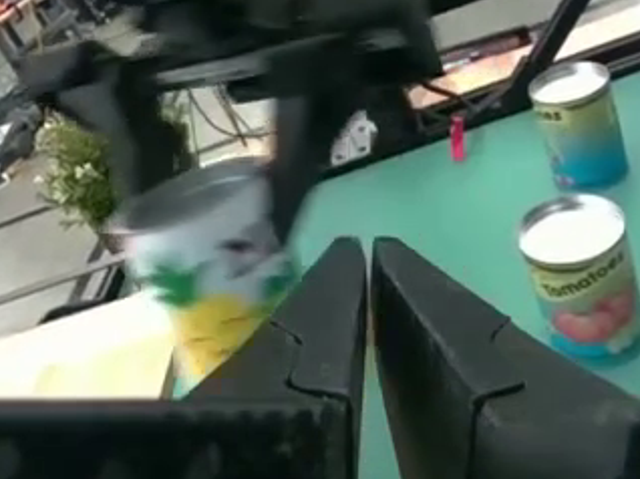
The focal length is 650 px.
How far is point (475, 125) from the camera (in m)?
0.765
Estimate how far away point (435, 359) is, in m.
0.068
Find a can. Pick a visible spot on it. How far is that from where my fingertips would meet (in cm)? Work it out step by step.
Where the fingertips would meet: pixel (368, 265), depth ≈ 11.0 cm
Can: pixel (572, 238), depth ≈ 41.4 cm
Forward = object depth - fingertip depth = 41.4 - 11.0 = 30.4 cm
Right of the fingertips ≈ 15.8 cm
Down from the fingertips ≈ 3.6 cm
Total distance = √(forward² + right² + down²) = √(30.4² + 15.8² + 3.6²) = 34.4 cm
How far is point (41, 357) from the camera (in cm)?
44.3
